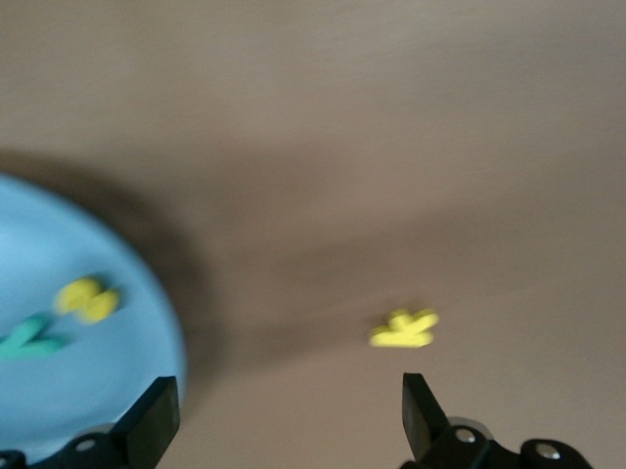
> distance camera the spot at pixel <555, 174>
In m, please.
That's 0.205 metres.
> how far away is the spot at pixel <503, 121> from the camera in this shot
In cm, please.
It's 19.4 centimetres away.
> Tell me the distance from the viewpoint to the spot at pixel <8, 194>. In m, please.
Looks like 0.168 metres.
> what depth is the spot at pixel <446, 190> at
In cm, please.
Maybe 20.3 centimetres.
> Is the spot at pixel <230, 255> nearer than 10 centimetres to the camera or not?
no
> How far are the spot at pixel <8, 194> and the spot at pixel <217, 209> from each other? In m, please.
0.091 metres or so.
